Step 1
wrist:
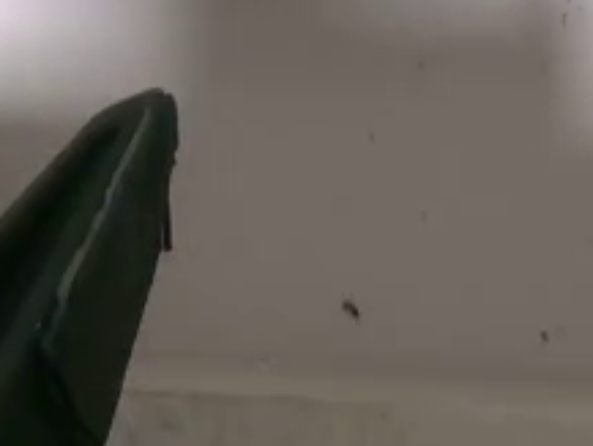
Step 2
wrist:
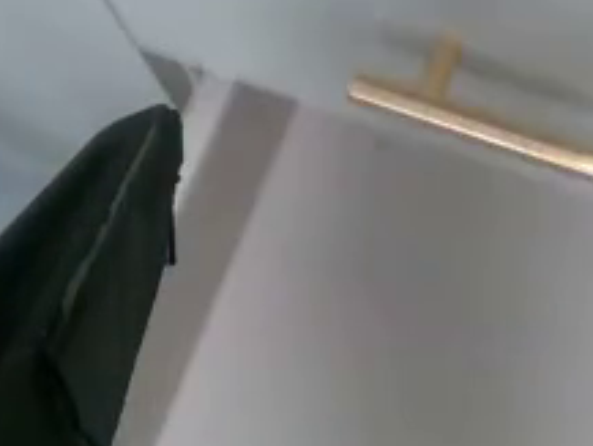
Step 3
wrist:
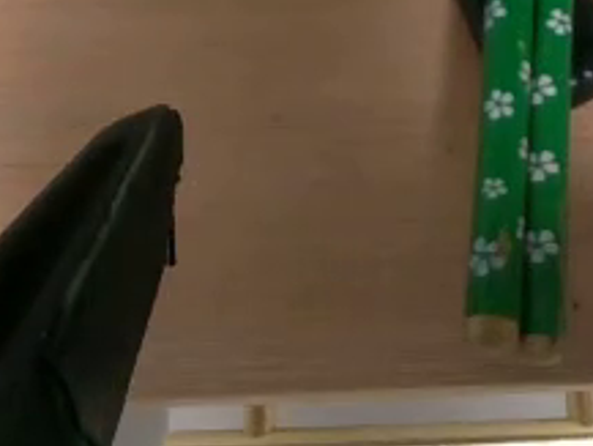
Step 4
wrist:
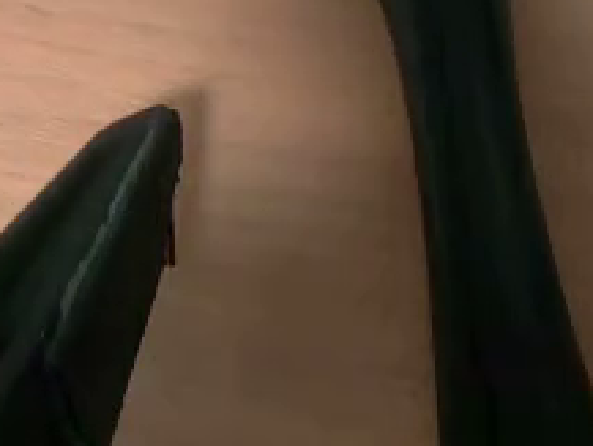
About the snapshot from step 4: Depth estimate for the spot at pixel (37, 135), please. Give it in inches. 6.1
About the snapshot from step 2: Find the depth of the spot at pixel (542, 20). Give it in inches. 11.3
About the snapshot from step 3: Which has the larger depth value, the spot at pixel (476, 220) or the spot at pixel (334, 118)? spot at pixel (334, 118)
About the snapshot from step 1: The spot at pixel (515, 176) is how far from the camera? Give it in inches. 10.2
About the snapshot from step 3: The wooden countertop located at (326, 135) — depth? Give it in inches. 6.6
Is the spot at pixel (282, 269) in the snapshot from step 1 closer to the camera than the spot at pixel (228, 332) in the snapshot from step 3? no
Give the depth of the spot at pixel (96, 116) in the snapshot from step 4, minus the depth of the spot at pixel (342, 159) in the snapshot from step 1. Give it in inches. -4.5
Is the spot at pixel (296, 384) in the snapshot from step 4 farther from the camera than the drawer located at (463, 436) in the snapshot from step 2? no
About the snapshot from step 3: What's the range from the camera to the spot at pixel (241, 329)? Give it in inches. 6.3
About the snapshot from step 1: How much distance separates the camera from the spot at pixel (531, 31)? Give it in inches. 10.4
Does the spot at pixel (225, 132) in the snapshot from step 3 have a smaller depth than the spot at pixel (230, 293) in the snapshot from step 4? no
